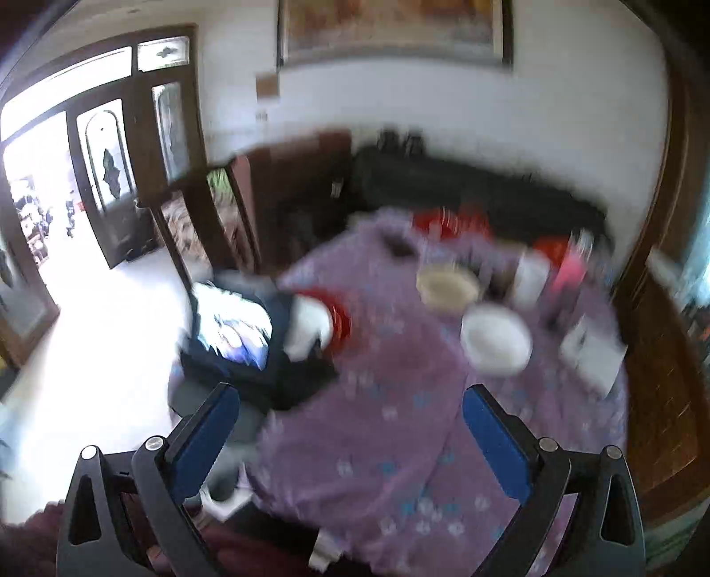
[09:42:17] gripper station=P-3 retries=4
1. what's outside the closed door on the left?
the door on the left is actually open.
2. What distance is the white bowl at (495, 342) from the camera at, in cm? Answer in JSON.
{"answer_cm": 50.6}
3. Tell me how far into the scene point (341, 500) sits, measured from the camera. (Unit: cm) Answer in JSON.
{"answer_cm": 31.0}
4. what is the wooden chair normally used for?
it's normally used for sitting on.
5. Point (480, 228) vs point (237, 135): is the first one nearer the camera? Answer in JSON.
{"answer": true}
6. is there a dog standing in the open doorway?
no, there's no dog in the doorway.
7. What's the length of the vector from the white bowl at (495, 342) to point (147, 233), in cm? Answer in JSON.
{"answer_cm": 328.1}
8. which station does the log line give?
the log line gives station P-3.
